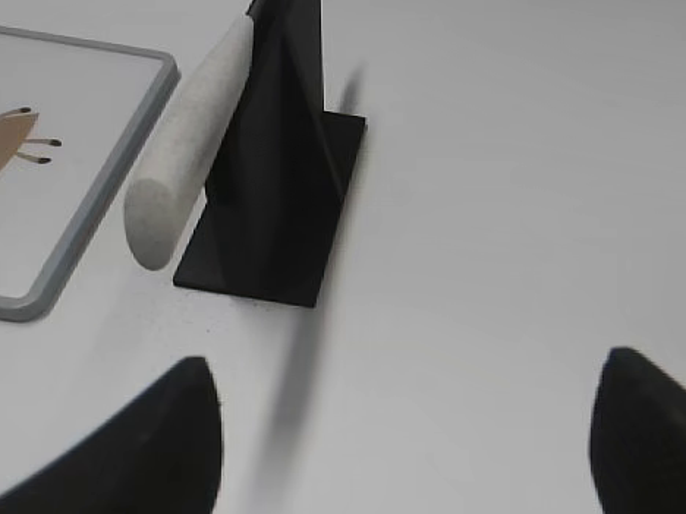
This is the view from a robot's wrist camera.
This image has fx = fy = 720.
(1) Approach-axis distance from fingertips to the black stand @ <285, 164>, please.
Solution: 272 mm forward.
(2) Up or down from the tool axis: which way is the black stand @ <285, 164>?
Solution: Go down.
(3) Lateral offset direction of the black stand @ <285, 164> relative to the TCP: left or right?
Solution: Left, no doubt.
